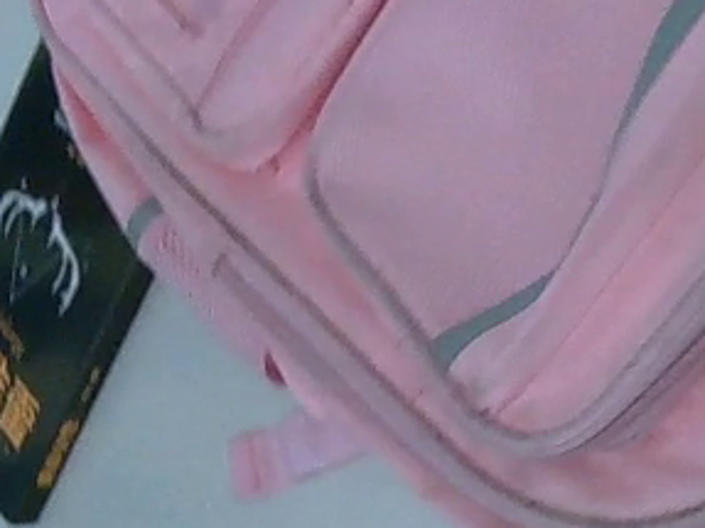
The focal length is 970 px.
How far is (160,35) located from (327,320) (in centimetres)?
13.2

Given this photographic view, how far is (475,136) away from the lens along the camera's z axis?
241 mm

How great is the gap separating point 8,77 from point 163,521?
288 millimetres

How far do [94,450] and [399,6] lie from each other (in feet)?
0.94

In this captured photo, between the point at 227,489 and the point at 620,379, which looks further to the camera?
the point at 227,489

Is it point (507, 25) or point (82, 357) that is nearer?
point (507, 25)

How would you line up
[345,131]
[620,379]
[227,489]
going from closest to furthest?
[620,379], [345,131], [227,489]

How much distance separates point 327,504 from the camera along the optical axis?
360 millimetres

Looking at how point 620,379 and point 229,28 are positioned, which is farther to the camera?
point 229,28

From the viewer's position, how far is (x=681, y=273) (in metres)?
0.20

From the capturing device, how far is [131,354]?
46.5 centimetres

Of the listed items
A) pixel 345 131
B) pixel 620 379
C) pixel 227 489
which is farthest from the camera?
pixel 227 489

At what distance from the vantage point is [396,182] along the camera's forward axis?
0.837 feet

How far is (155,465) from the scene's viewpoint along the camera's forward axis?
43.6cm

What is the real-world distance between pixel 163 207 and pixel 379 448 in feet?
0.47

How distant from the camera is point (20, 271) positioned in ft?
1.69

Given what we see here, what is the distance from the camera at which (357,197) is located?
0.869ft

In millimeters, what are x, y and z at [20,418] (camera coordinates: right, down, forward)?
(-159, 76, 493)

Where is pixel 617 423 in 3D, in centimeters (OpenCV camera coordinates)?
(5.7, 3.4, 20.1)

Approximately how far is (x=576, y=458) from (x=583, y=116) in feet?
0.27

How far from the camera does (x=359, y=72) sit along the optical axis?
0.911 feet

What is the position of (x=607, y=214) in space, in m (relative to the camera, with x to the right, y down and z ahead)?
(0.055, -0.011, 0.207)
